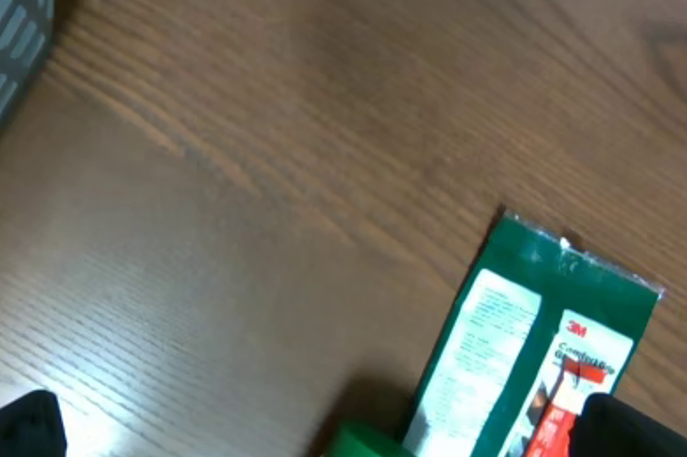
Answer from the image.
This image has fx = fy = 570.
the green packet separation from fingertips: 360 millimetres.
